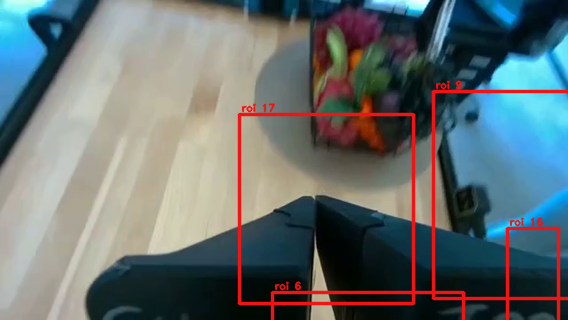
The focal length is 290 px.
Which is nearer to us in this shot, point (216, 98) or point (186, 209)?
point (186, 209)
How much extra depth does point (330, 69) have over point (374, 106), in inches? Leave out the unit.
2.9
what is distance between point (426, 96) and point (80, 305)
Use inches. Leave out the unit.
21.5
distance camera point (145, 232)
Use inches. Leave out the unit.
15.8
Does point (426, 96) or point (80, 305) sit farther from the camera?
point (426, 96)
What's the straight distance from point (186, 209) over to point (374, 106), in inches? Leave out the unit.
12.3
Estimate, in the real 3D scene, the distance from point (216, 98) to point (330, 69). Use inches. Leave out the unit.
8.5
